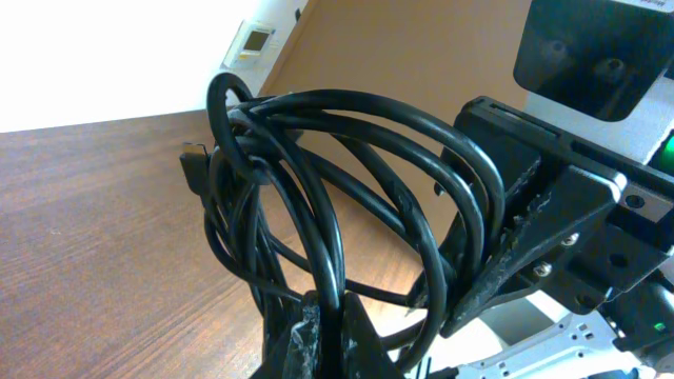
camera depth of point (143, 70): 65 cm
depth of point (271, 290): 13 cm
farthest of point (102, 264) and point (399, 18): Point (399, 18)
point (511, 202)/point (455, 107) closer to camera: Point (511, 202)
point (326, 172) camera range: 10 cm
